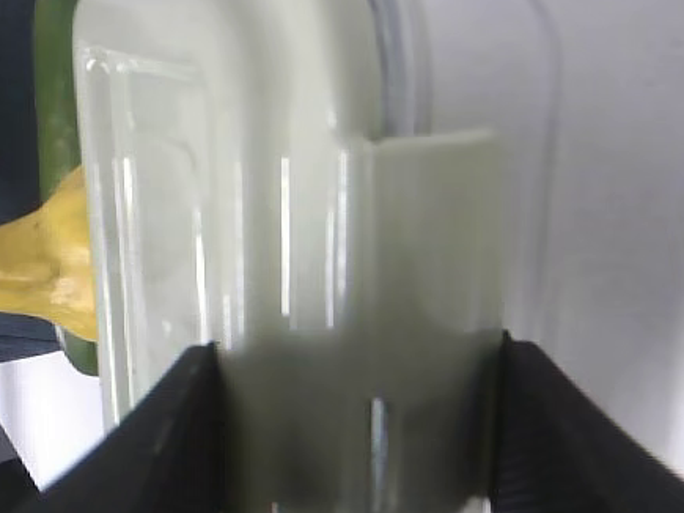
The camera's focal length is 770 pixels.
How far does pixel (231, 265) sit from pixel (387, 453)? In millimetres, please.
33 millimetres
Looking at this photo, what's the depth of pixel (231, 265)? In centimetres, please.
10.8 centimetres
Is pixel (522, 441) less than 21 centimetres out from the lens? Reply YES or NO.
YES
